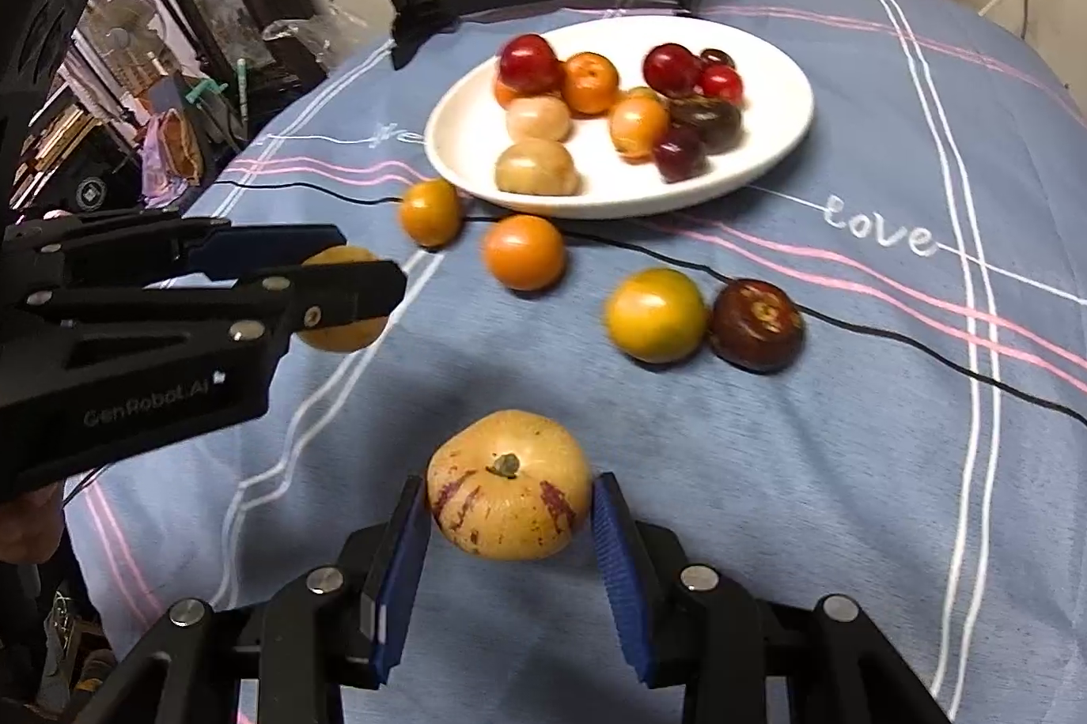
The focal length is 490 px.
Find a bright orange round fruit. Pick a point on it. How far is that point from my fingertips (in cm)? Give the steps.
Where the fingertips would meet: at (518, 498), depth ~ 12.9 cm
Bright orange round fruit: at (522, 249), depth ~ 22.3 cm
Forward = object depth - fingertip depth = 22.3 - 12.9 = 9.4 cm
Right of the fingertips ~ 0.2 cm
Down from the fingertips ~ -9.0 cm
Straight-line distance = sqrt(forward**2 + right**2 + down**2) = sqrt(9.4**2 + 0.2**2 + (-9.0)**2) = 13.0 cm
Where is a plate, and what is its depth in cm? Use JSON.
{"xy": [465, 135], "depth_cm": 31.8}
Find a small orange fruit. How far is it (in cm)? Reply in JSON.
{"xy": [592, 78], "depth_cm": 27.4}
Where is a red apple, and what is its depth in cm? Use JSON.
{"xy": [531, 67], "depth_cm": 26.0}
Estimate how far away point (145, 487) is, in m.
0.258
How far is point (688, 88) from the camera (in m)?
0.255
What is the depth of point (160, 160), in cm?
154.0
